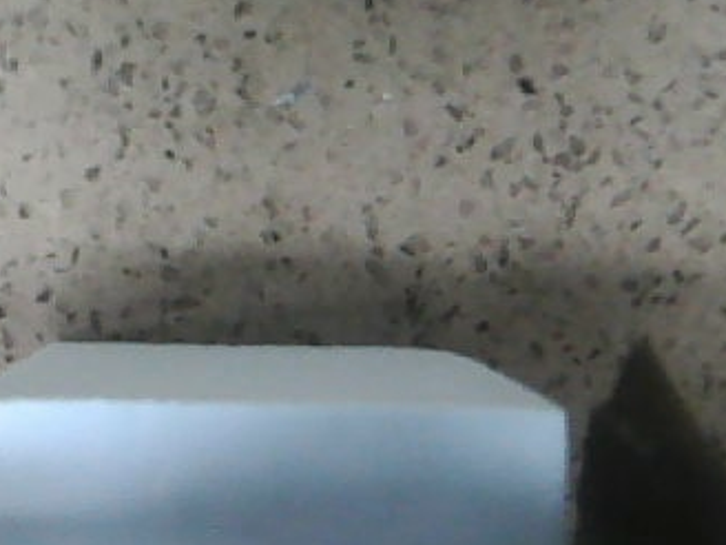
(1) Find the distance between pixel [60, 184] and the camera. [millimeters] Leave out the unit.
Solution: 156
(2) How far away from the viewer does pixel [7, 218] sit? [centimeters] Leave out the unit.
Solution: 15.5
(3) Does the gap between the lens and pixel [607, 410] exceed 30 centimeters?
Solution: No.
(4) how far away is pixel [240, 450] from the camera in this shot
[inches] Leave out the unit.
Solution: 4.0
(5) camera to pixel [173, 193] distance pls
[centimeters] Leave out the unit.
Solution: 15.8
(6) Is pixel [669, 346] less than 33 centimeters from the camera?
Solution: Yes.
